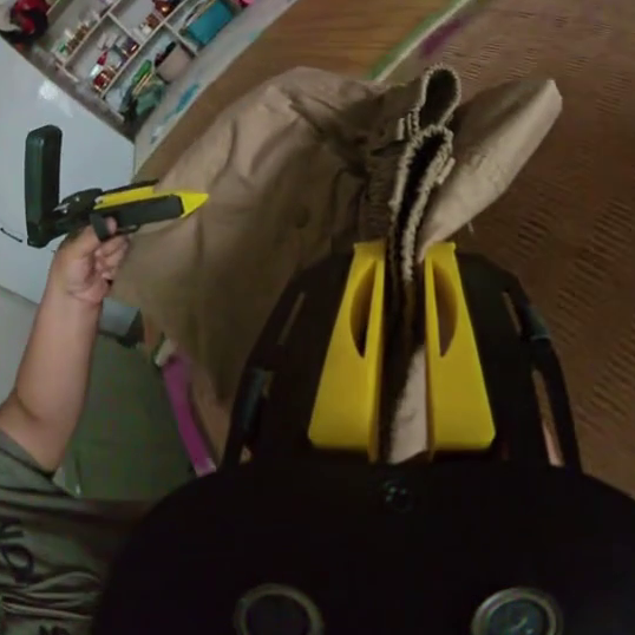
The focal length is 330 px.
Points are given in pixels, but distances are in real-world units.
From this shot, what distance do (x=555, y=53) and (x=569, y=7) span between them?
13.8 cm

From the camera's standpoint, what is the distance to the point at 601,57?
0.737ft

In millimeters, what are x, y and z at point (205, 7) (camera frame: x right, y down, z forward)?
(-1015, -2148, 1765)

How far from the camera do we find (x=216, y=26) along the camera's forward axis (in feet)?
6.19

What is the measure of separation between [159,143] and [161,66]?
1351 mm

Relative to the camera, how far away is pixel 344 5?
0.70 meters

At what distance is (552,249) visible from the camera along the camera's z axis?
248 mm

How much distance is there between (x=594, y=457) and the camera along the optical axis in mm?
195

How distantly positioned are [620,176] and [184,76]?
242.0 centimetres

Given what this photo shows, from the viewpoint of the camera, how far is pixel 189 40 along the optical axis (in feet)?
6.32

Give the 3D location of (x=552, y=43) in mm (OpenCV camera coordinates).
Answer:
(308, -371, 274)

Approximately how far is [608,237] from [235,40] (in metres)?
1.87

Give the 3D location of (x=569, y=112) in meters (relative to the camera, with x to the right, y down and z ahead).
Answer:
(0.275, -0.222, 0.251)

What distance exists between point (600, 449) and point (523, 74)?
0.45 metres

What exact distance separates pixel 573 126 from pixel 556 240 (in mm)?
146

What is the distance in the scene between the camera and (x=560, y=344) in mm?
231

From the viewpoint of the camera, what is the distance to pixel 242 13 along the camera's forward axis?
5.487 feet

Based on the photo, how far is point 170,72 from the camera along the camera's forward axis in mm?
1997
